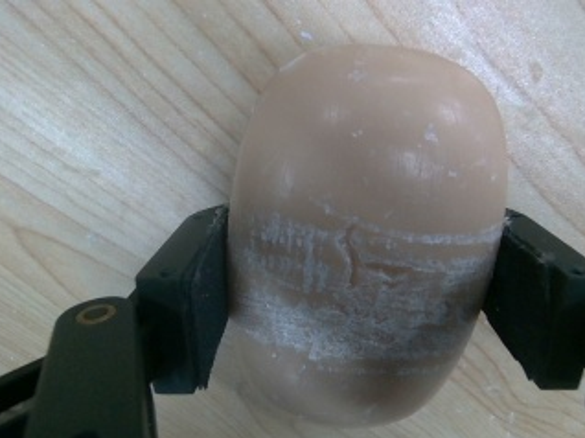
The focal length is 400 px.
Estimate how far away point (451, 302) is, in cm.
7.8
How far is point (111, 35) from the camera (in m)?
0.09
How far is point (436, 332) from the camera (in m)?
0.08
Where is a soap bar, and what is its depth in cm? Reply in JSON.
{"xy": [367, 216], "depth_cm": 6.8}
